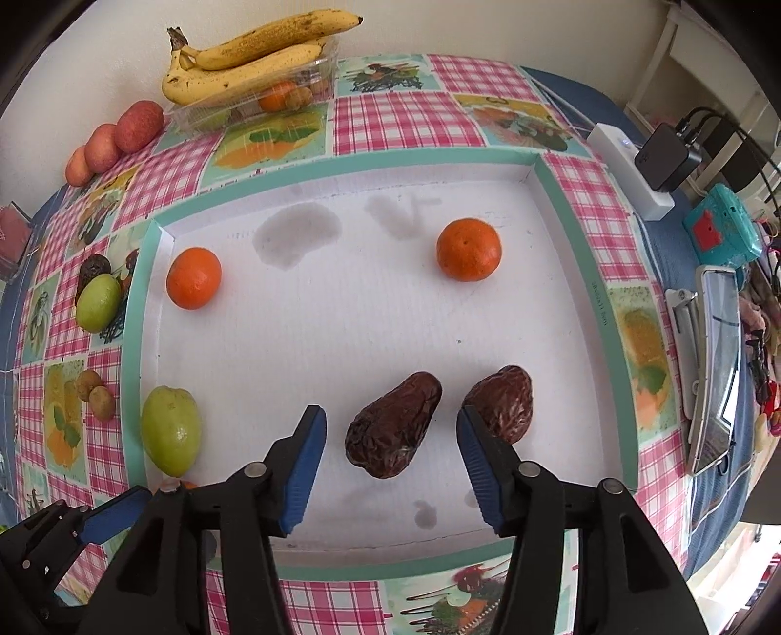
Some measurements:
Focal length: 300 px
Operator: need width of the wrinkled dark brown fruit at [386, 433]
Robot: About 2.8 cm.
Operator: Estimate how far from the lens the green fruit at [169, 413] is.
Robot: About 11.9 cm.
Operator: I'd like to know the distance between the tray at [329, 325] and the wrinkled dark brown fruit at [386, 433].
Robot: About 7.1 cm.
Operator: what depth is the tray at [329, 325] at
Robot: About 16.3 cm.
